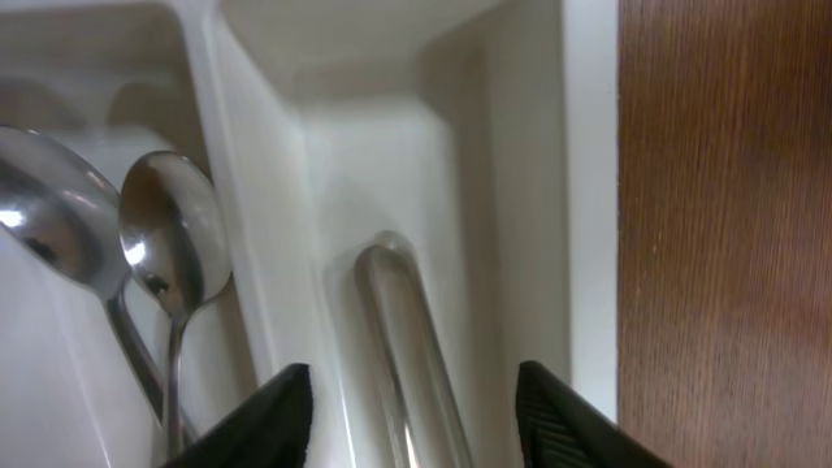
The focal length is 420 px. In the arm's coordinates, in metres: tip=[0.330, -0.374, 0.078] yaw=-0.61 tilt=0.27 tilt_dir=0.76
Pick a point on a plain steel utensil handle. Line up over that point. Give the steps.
Plain steel utensil handle: pixel (388, 278)
Spot straight below the gripper: (405, 279)
Offset right in the picture ≈ -0.008 m
Offset up in the picture ≈ 0.001 m
Picture right, in the arm's axes = (cos(yaw), sin(yaw)) = (cos(-0.61), sin(-0.61)) = (0.820, -0.573)
Picture up, in the arm's axes = (-sin(yaw), cos(yaw)) = (0.573, 0.820)
Move = offset right × picture right + offset up × picture up = -0.008 × (0.820, -0.573) + 0.001 × (0.573, 0.820) = (-0.006, 0.005) m
New position = tip + move = (0.330, -0.374) + (-0.006, 0.005) = (0.324, -0.369) m
Distance to move = √((-0.006)² + 0.005²) = 0.008 m
Lined up before moving (within 0.02 m)? 0.008 < 0.02, so yes
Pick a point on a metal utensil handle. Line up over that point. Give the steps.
Metal utensil handle: pixel (391, 248)
Spot straight below the gripper: (405, 279)
Offset right in the picture ≈ -0.006 m
Offset up in the picture ≈ 0.013 m
Picture right, in the arm's axes = (cos(yaw), sin(yaw)) = (cos(-0.61), sin(-0.61)) = (0.820, -0.573)
Picture up, in the arm's axes = (-sin(yaw), cos(yaw)) = (0.573, 0.820)
Move = offset right × picture right + offset up × picture up = -0.006 × (0.820, -0.573) + 0.013 × (0.573, 0.820) = (0.003, 0.014) m
New position = tip + move = (0.330, -0.374) + (0.003, 0.014) = (0.333, -0.360) m
Distance to move = √(0.003² + 0.014²) = 0.014 m
Lined up before moving (within 0.02 m)? 0.014 < 0.02, so yes
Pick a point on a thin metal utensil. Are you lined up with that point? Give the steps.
Thin metal utensil: pixel (172, 232)
Spot straight below the gripper: (405, 279)
Offset right in the picture ≈ -0.080 m
Offset up in the picture ≈ 0.023 m
Picture right, in the arm's axes = (cos(yaw), sin(yaw)) = (cos(-0.61), sin(-0.61)) = (0.820, -0.573)
Picture up, in the arm's axes = (-sin(yaw), cos(yaw)) = (0.573, 0.820)
Move = offset right × picture right + offset up × picture up = -0.080 × (0.820, -0.573) + 0.023 × (0.573, 0.820) = (-0.052, 0.065) m
New position = tip + move = (0.330, -0.374) + (-0.052, 0.065) = (0.278, -0.309) m
Distance to move = √((-0.052)² + 0.065²) = 0.083 m
Lined up (within 0.02 m)? 0.083 ≥ 0.02, so no
